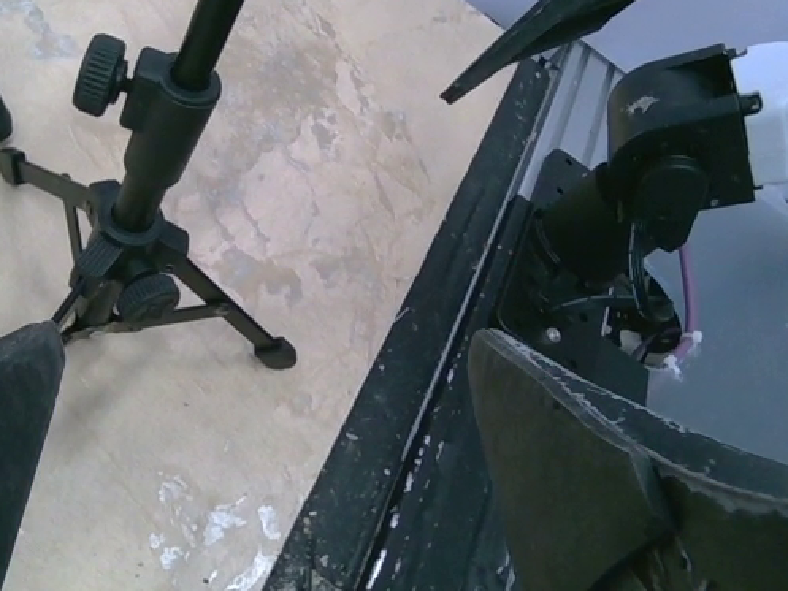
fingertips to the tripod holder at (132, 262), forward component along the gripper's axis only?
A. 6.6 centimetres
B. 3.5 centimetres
A

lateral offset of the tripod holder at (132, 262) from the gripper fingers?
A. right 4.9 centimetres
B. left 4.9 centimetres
B

